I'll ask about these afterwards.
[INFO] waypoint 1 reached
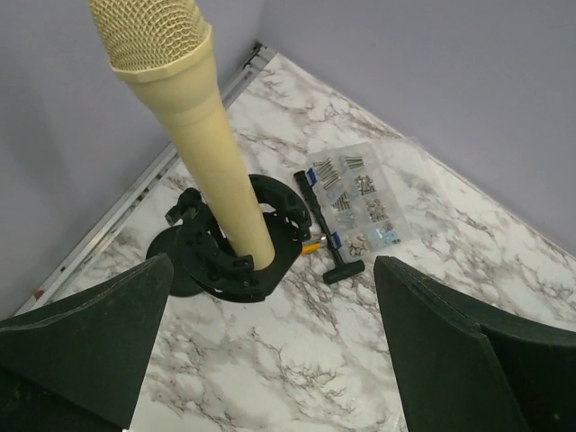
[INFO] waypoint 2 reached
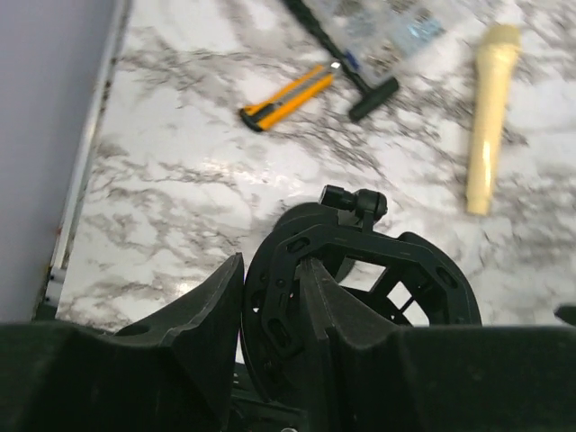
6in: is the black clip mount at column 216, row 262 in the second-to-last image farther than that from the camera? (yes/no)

yes

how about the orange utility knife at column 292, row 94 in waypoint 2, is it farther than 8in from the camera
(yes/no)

yes

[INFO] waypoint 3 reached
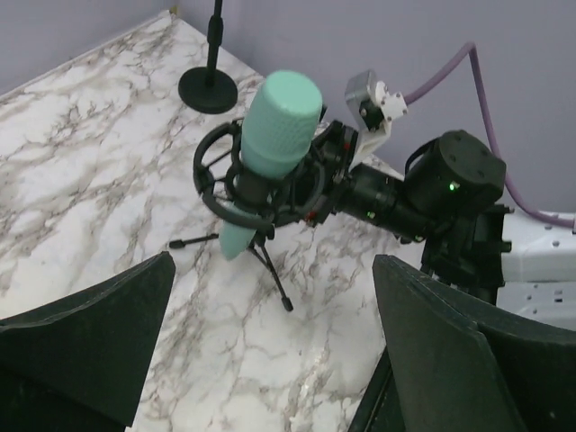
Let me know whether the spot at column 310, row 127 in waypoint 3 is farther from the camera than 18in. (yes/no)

no

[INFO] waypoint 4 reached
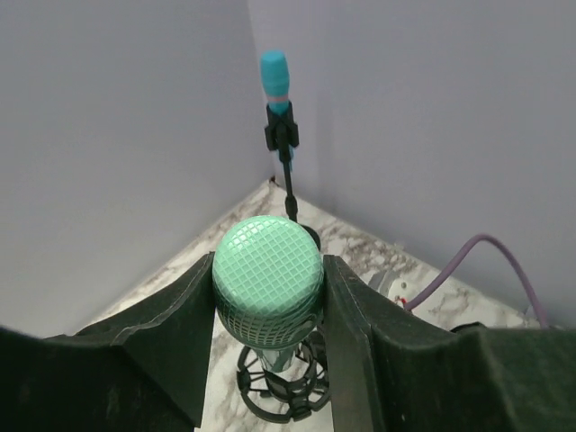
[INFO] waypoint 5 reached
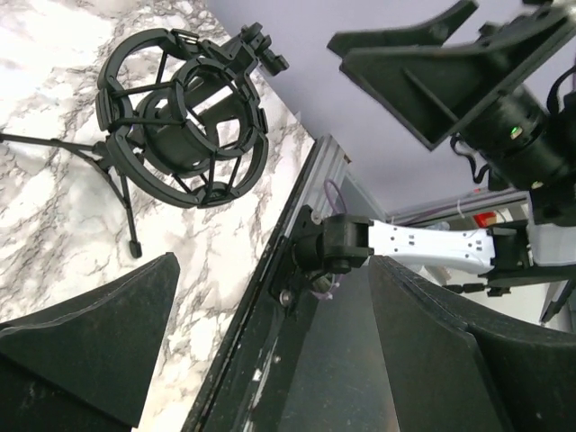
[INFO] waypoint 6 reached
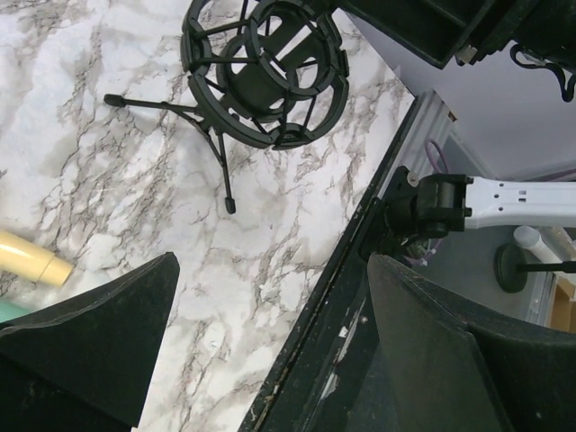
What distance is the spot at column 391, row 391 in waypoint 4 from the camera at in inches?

2.2

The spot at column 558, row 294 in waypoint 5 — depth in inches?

23.3

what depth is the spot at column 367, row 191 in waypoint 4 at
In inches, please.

30.7

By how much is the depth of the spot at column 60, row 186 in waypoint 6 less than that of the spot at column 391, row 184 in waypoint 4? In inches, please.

13.8

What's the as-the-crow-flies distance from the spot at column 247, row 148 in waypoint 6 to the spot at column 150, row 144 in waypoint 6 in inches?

5.0

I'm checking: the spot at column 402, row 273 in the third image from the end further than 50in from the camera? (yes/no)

no

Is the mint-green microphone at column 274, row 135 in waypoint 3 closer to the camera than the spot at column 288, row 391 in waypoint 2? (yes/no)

no

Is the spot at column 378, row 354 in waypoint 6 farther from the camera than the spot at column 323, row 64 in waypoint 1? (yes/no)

no

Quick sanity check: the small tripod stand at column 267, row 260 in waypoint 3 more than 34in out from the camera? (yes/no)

no

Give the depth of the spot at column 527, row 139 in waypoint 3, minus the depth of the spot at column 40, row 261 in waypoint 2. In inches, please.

4.6

